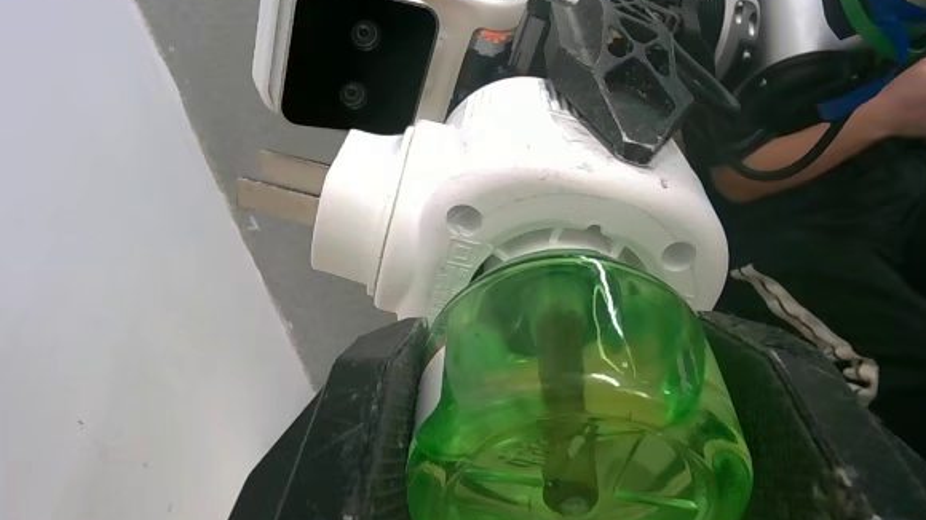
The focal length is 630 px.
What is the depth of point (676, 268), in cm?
10.8
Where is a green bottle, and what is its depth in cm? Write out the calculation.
Pixel: (580, 464)
Opposite edges: (415, 429), (734, 417)
Size in the image = √((734 - 415)² + (429 - 417)²) = 319 px
Physical size ≈ 3.8 cm
Depth = focal length · physical size / size in the image = 630 · 3.8 / 319 = 7.5 cm
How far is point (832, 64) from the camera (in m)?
0.298
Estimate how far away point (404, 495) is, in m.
0.076
